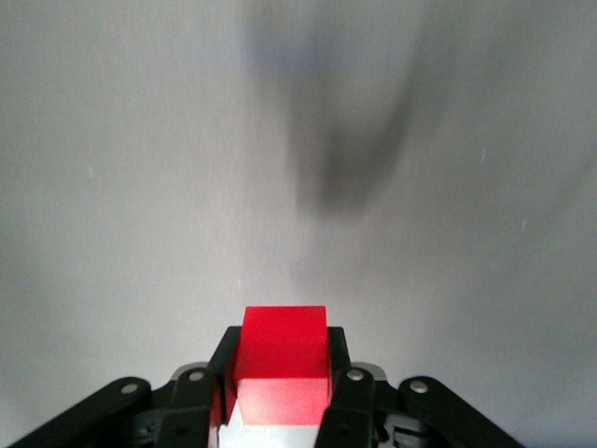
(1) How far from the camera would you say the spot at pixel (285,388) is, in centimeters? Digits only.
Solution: 13.4
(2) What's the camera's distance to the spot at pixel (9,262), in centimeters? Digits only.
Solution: 24.1
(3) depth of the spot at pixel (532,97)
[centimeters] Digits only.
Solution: 16.7
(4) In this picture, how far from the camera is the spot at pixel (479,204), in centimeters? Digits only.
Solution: 20.1
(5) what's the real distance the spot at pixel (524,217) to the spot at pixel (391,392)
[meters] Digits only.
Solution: 0.147
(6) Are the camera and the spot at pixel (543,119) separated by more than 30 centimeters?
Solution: no
